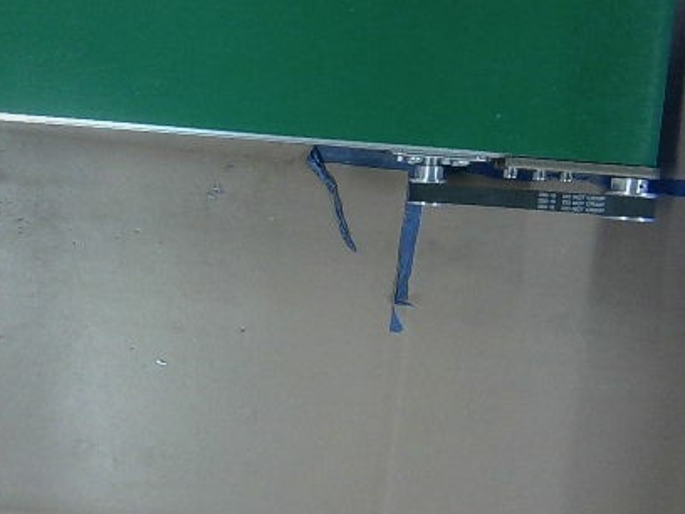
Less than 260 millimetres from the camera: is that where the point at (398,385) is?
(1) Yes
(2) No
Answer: 2
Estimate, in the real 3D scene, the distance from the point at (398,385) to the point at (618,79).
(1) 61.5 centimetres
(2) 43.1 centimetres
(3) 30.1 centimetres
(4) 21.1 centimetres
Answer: 4
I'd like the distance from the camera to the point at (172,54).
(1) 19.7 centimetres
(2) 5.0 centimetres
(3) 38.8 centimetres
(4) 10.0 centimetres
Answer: 3
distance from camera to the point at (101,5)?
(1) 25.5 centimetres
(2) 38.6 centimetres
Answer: 2
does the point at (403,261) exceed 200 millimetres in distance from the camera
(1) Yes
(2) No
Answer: 1
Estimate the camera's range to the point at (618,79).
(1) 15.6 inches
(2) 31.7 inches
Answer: 1
